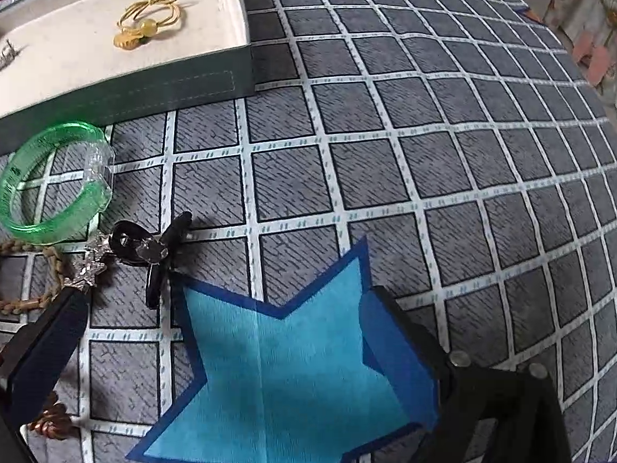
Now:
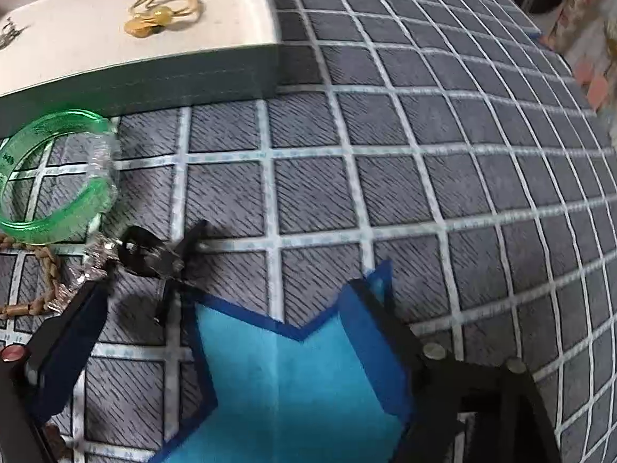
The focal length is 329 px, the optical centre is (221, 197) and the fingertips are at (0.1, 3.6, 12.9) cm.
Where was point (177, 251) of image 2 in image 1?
[164, 242]
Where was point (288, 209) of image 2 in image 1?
[266, 198]
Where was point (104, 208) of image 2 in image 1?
[101, 208]
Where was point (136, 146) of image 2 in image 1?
[128, 151]
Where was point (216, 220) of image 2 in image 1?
[200, 212]
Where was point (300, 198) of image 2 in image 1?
[277, 187]
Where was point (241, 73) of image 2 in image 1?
[220, 76]
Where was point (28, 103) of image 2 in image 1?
[30, 119]
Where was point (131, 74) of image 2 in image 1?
[121, 86]
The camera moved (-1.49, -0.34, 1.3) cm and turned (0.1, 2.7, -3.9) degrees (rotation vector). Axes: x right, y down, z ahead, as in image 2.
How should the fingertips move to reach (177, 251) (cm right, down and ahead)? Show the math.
Match in image 1: (164, 242)
Lens distortion: small
Without the rotation = (164, 242) rotated by (-0.1, -2.7, 3.9) degrees = (145, 238)
Disparity in x = 145 − 177 = -32 px
Pixels from centre = 145 − 221 = -76 px
Depth = (focal length × move right − pixels from centre × move ahead) ÷ disparity = (329 × (-1.49) − (-76) × 1.3) ÷ (-32) = (-490.21 − (-98.8)) ÷ (-32) = -391.41 ÷ (-32) = 12.2 cm
Right of the camera = (x − centre x) × depth ÷ focal length = (177 − 221) × 12.2 ÷ 329 = -1.6 cm
Down from the camera = (y − centre y) × depth ÷ focal length = (251 − 197) × 12.2 ÷ 329 = 2.0 cm
From the fingertips = (right, down, depth) − fingertips = (-1.6, 2.0, 12.2) − (0.1, 3.6, 12.9) = (-1.7, -1.6, -0.7) cm
Would closing now pinch that exact spot? maybe
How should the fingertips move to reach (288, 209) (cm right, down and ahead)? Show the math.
Match in image 1: (266, 198)
Lens distortion: small
Without the rotation = (266, 198) rotated by (-0.1, -2.7, 3.9) degrees = (250, 201)
Disparity in x = 250 − 288 = -38 px
Pixels from centre = 250 − 221 = 29 px
Depth = (focal length × move right − pixels from centre × move ahead) ÷ disparity = (329 × (-1.49) − 29 × 1.3) ÷ (-38) = (-490.21 − 37.7) ÷ (-38) = -527.91 ÷ (-38) = 13.9 cm
Right of the camera = (x − centre x) × depth ÷ focal length = (288 − 221) × 13.9 ÷ 329 = 2.8 cm
Down from the camera = (y − centre y) × depth ÷ focal length = (209 − 197) × 13.9 ÷ 329 = 0.5 cm
From the fingertips = (right, down, depth) − fingertips = (2.8, 0.5, 13.9) − (0.1, 3.6, 12.9) = (2.7, -3.1, 1.0) cm
Would closing now pinch that exact spot? no
